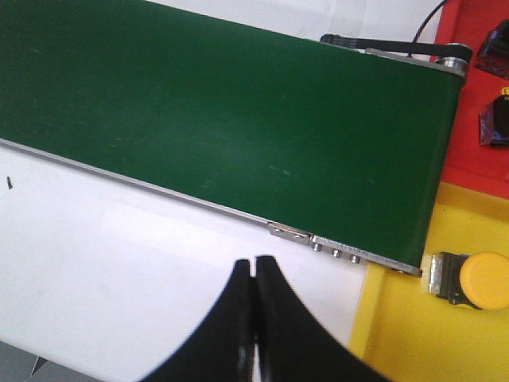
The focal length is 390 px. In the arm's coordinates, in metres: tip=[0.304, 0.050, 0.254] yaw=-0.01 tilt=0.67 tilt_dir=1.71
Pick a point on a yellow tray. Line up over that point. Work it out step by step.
Yellow tray: at (398, 335)
Where the gripper would land: (286, 296)
Gap right in the picture ~ 0.086 m
Gap up in the picture ~ -0.032 m
Picture right, in the arm's axes = (cos(yaw), sin(yaw)) = (cos(-0.01), sin(-0.01)) = (1.000, -0.010)
Picture up, in the arm's axes = (-sin(yaw), cos(yaw)) = (0.010, 1.000)
Move = gap right * picture right + gap up * picture up = 0.086 * (1.000, -0.010) + (-0.032) * (0.010, 1.000) = (0.086, -0.033) m
Target = tip + move = (0.304, 0.050) + (0.086, -0.033) = (0.390, 0.017) m
Length of the move = sqrt(0.086**2 + (-0.033)**2) = 0.092 m
Already lined up (within 0.02 m)? 0.092 >= 0.02, so no
